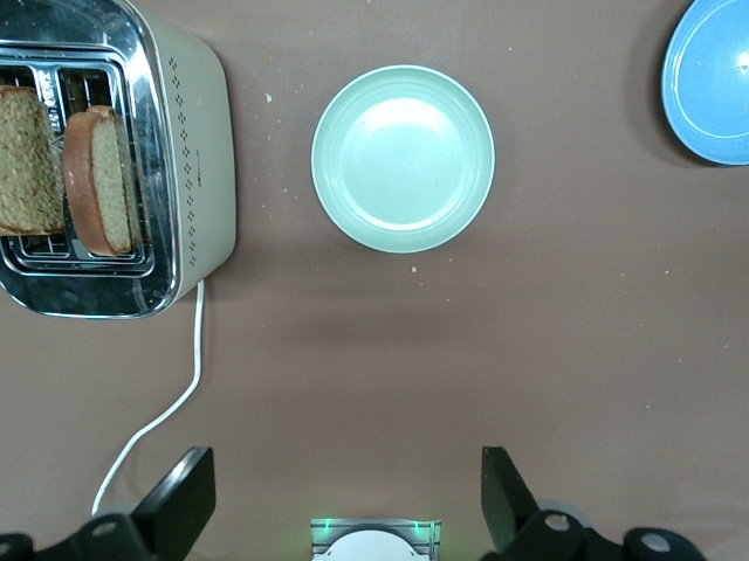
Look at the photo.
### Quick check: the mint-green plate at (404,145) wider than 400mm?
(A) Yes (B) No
(B) No

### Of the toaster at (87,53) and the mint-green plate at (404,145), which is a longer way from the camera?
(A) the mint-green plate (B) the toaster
(A) the mint-green plate

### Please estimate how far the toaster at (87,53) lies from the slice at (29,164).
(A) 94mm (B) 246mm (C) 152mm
(A) 94mm

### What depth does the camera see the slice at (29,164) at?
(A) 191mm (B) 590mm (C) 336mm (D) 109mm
(C) 336mm

